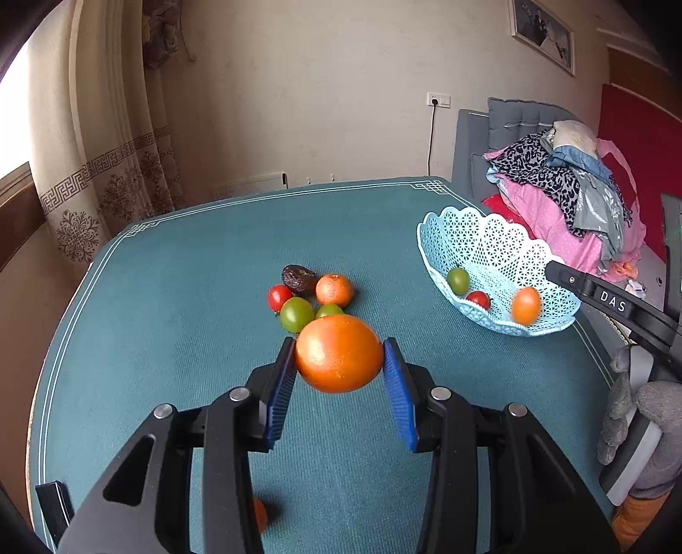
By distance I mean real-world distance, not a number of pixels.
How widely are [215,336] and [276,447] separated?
0.136 metres

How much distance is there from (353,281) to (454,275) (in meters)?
0.121

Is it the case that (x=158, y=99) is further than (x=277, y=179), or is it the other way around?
(x=277, y=179)

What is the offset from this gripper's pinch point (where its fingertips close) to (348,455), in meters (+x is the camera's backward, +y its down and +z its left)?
(-0.042, 0.103, -0.008)

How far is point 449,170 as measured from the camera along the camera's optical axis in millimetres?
1607

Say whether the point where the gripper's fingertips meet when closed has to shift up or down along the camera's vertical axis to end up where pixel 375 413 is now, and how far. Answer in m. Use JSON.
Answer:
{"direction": "down", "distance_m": 0.077}

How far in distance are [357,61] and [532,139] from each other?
1156 millimetres

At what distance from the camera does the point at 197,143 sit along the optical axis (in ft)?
3.655

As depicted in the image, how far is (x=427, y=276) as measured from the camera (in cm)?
32.1

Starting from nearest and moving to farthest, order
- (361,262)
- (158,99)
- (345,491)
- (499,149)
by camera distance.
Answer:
1. (345,491)
2. (361,262)
3. (158,99)
4. (499,149)

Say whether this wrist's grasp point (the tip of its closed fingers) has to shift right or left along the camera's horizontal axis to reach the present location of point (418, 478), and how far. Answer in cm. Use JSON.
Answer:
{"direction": "right", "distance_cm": 6.3}

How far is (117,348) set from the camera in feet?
0.740

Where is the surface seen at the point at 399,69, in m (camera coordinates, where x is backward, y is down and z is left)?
(-1.108, -1.205, -0.351)

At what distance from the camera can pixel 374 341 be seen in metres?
0.113

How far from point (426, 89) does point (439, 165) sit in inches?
21.26

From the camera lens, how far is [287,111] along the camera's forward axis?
1157 millimetres

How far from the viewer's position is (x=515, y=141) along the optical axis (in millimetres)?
1240

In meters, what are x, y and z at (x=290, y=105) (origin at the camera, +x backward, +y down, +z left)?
(-1.138, -0.916, 0.251)

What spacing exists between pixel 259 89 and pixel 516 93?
181.7 cm

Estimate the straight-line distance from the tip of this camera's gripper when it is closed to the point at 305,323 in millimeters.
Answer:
119

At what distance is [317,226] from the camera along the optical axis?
41.3cm

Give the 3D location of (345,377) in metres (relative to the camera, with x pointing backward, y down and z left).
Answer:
(-0.102, 0.040, -0.003)

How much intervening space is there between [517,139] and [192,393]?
195.9cm

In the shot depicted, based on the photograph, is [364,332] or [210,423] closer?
[210,423]

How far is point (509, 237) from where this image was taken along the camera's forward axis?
32.0cm

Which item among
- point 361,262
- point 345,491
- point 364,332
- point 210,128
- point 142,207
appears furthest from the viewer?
point 210,128
